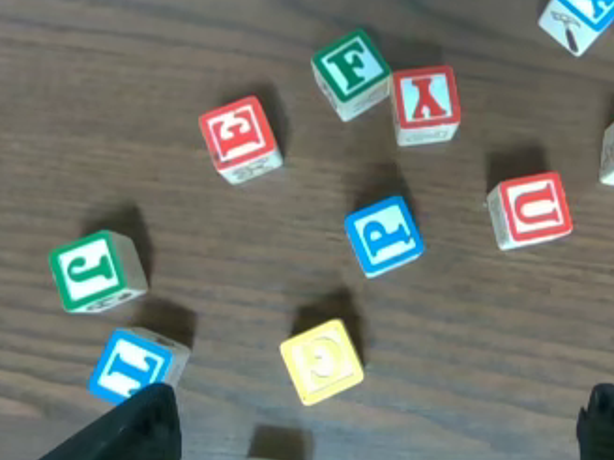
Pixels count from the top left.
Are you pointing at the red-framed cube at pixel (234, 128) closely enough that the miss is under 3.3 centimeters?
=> No
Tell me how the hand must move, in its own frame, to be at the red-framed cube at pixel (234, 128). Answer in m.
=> Left 0.067 meters, down 0.023 meters, forward 0.208 meters
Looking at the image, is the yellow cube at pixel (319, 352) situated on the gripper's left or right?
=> Left
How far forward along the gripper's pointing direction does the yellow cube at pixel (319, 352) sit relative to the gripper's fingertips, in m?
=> Roughly 0.147 meters
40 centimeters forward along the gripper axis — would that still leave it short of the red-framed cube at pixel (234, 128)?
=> No
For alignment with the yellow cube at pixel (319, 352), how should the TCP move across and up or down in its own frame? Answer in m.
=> Left 0.025 meters, down 0.109 meters
